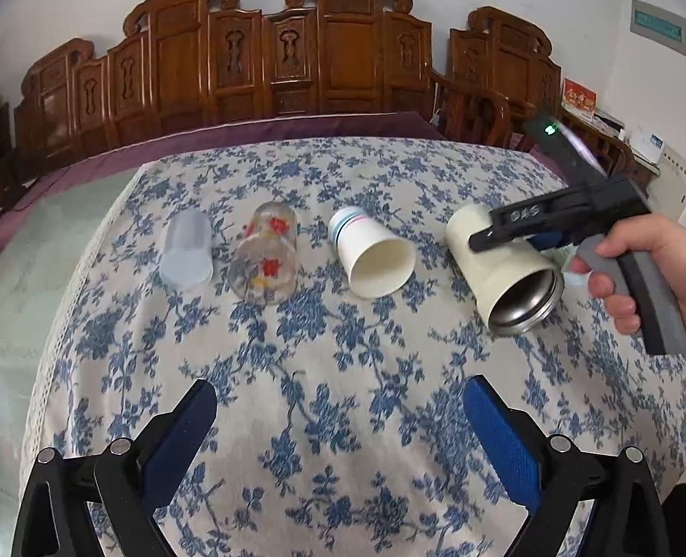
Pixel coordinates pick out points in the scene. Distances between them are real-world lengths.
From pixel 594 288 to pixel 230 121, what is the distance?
1293 millimetres

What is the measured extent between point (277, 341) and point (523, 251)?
9.48 inches

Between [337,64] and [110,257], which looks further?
[337,64]

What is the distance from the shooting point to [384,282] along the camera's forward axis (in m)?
0.312

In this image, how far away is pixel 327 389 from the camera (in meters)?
0.240

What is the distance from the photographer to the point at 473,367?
0.257m

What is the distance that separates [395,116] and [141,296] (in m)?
1.148

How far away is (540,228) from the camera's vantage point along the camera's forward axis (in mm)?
200

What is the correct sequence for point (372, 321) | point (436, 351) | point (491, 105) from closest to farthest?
1. point (436, 351)
2. point (372, 321)
3. point (491, 105)

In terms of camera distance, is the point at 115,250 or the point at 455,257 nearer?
the point at 455,257

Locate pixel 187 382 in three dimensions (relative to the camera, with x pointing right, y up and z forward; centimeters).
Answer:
(-13.7, -8.9, 23.3)

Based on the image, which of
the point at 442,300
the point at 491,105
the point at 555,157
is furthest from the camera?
the point at 491,105

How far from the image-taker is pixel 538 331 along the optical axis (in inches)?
11.28

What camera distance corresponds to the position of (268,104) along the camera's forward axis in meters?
1.077

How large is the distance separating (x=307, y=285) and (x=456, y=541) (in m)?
0.277

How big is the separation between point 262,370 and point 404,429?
0.127 meters

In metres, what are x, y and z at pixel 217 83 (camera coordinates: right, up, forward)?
(-0.506, 0.802, 0.988)

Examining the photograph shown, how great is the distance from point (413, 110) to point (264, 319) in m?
1.232

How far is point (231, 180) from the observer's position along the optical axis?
481 millimetres

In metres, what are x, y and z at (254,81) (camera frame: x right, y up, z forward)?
(-0.354, 0.801, 1.017)

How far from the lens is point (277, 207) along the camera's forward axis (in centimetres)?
32.7

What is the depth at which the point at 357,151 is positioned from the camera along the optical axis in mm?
575

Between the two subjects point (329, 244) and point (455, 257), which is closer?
point (455, 257)
